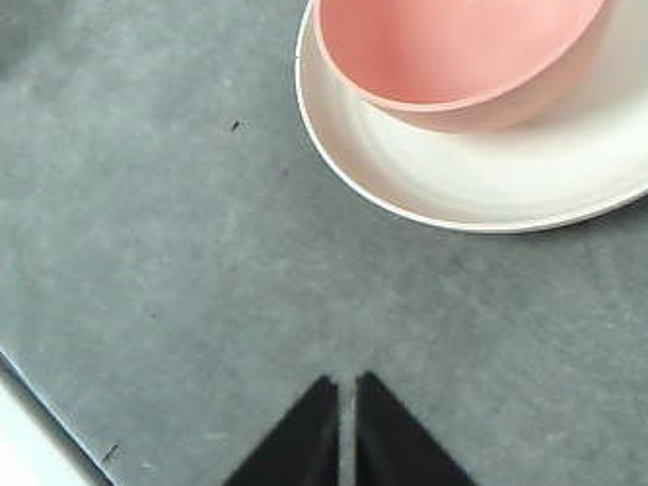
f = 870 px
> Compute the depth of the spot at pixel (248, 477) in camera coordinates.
0.093 meters
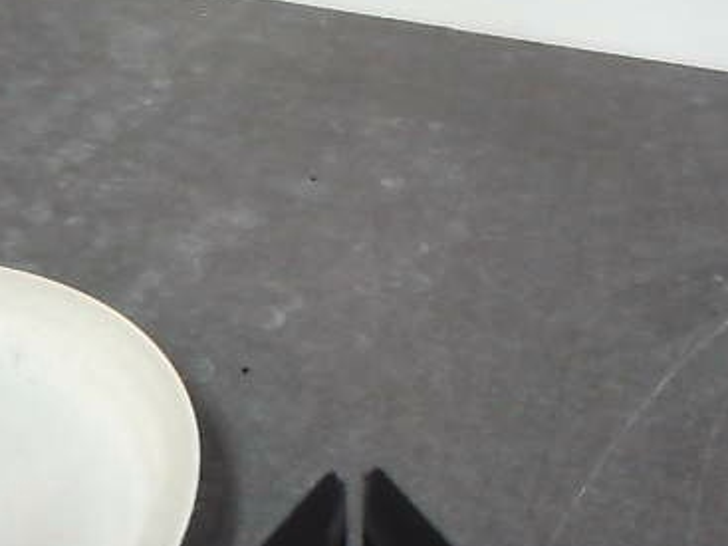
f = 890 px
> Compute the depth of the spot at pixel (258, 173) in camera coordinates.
0.461 meters
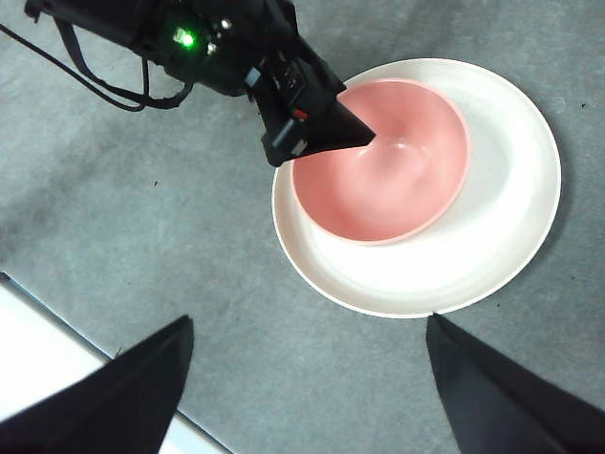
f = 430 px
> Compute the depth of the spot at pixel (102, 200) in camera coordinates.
0.441 meters
